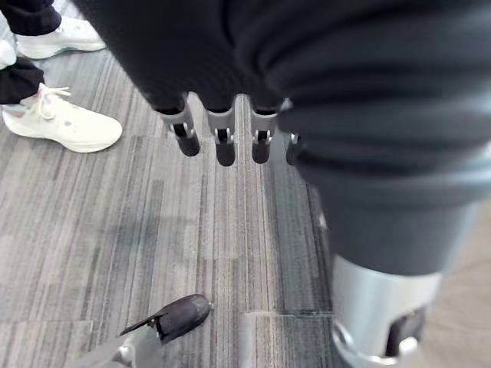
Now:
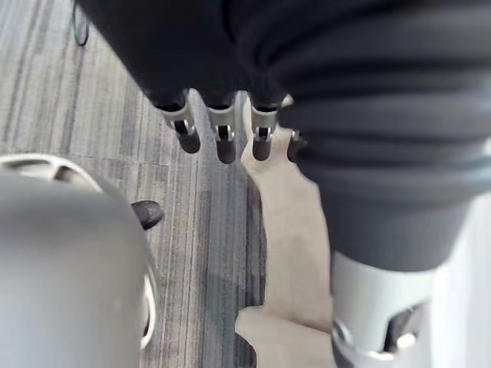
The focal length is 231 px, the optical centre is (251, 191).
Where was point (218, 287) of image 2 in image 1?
[290, 237]
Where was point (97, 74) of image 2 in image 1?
hidden
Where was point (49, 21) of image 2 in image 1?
hidden
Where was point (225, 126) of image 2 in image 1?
on the gripper
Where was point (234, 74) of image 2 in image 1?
on the gripper
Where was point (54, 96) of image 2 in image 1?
hidden
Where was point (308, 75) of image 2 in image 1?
on the gripper
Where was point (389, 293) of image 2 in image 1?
on the gripper
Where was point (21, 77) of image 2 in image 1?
hidden
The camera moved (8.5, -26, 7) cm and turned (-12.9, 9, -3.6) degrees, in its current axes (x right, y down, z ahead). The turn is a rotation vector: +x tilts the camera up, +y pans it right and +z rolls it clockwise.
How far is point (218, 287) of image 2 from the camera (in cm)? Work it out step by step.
Same point in image 1: (290, 237)
Lens distortion: small
Corrected for the turn = (290, 237) rotated by (12.9, -9, 3.6) degrees = (252, 185)
Shift in y = 185 - 287 = -102 px
Pixels from centre = 185 - 191 = -6 px
Depth = (focal length * move down - pixels from centre * move ahead) / shift = (231 * (-26) - (-6) * 7) / (-102) = (-6006 - (-42)) / (-102) = -5964 / (-102) = 58.5 cm
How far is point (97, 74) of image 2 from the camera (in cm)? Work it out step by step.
Same point in image 1: hidden, so can't triangulate
Depth by eye ~ 56.0 cm
